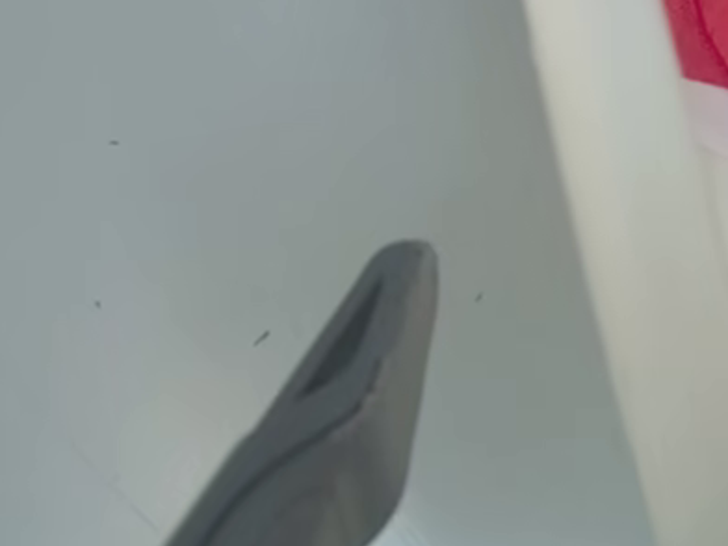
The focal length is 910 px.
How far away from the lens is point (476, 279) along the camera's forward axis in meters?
0.24

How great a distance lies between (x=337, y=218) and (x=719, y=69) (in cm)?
10.6

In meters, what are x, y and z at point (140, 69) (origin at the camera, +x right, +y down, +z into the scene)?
(-0.057, -0.054, 0.259)

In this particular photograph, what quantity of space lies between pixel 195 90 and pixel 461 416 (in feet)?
0.36

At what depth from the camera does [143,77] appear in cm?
25.8

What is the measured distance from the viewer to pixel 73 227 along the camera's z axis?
10.23 inches

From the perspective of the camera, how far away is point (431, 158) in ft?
0.80

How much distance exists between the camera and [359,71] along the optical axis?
24.9 cm

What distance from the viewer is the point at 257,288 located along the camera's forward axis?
0.25 metres

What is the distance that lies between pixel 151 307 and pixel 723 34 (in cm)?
16.0

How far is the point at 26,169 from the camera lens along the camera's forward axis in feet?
0.86

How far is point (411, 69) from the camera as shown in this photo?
0.25 m

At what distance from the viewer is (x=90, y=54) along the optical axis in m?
0.26

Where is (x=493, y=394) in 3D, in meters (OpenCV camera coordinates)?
(0.033, 0.032, 0.240)

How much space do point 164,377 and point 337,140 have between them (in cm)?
7.4

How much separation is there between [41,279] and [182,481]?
62 mm

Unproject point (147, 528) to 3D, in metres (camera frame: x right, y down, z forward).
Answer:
(-0.051, 0.063, 0.255)

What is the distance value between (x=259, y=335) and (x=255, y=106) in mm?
60
